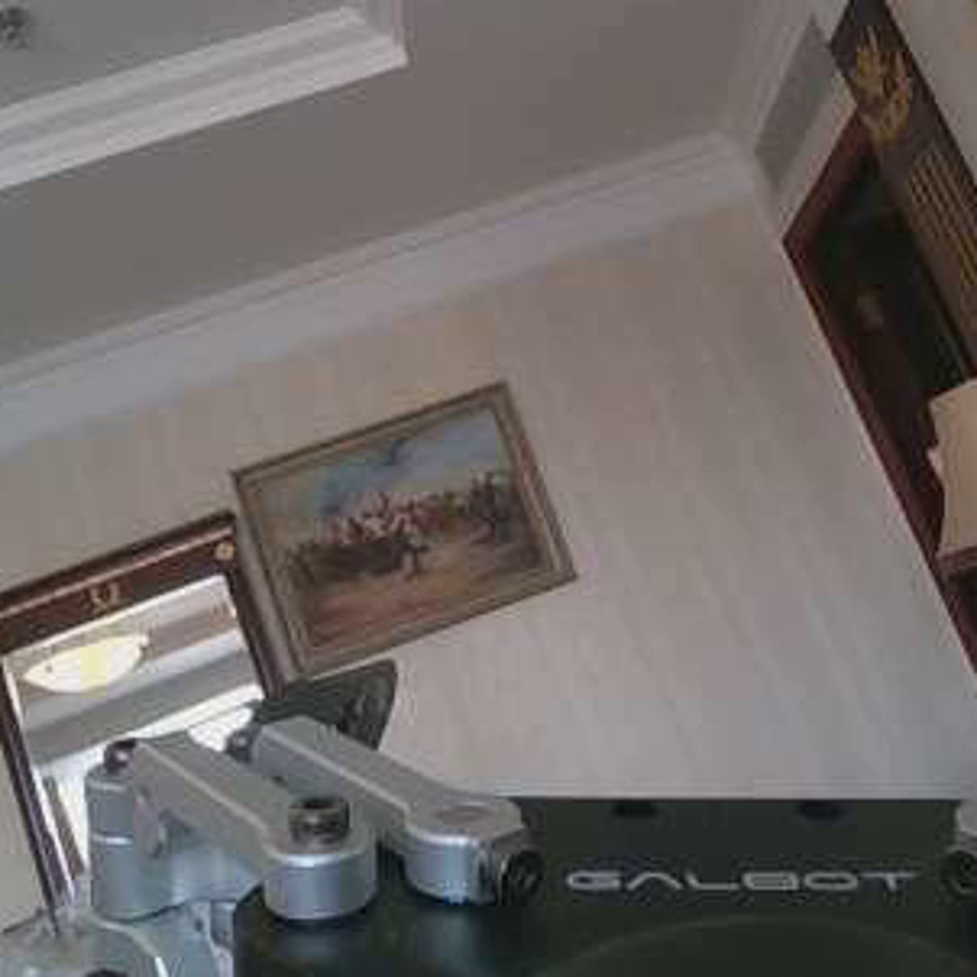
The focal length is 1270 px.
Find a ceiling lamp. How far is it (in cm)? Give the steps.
Location: (101, 661)
Opposite edges: (30, 685), (146, 646)
Apparent size = √((146 - 30)² + (685 - 646)²) = 122 px
True size ≈ 31.1 cm
Distance from the camera = focal length · true size / apparent size = 1270 · 31.1 / 122 = 323.7 cm
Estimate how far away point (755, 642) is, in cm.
358.6
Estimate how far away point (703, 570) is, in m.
3.62
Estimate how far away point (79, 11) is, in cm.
245.5
